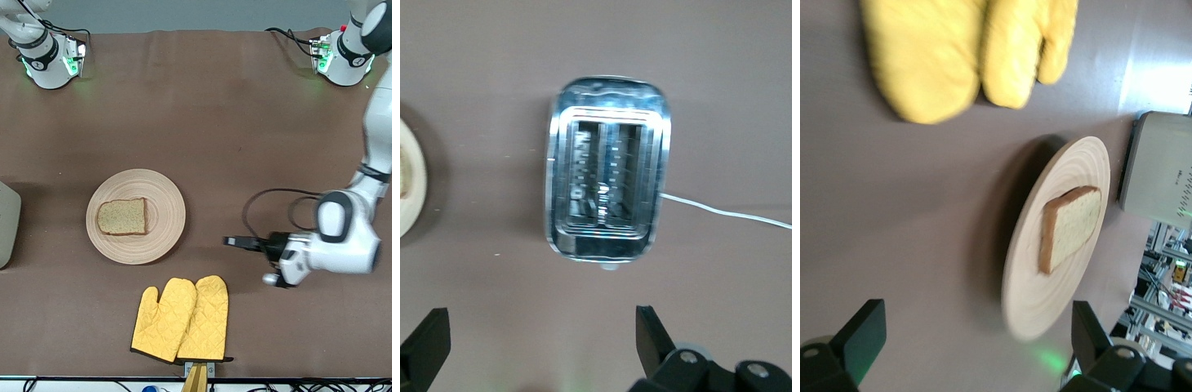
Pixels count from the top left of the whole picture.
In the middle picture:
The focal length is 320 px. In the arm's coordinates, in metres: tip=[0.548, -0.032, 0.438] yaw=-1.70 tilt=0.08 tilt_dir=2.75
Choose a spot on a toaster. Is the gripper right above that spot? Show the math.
Toaster: at (606, 167)
Going straight down, the gripper lands at: (557, 204)
Gap right in the image: about 0.066 m
Gap up in the image: about 0.047 m
Image right, in the arm's axes = (cos(yaw), sin(yaw)) = (cos(-1.70), sin(-1.70)) = (-0.129, -0.992)
Image up, in the arm's axes = (-sin(yaw), cos(yaw)) = (0.992, -0.129)
Move = gap right * image right + gap up * image up = 0.066 * (-0.129, -0.992) + 0.047 * (0.992, -0.129) = (0.038, -0.072) m
Goal = tip + move = (0.548, -0.032) + (0.038, -0.072) = (0.586, -0.104) m
Distance to move = sqrt(0.038^2 + (-0.072)^2) = 0.081 m
Lined up (within 0.02 m)? 0.081 >= 0.02, so no
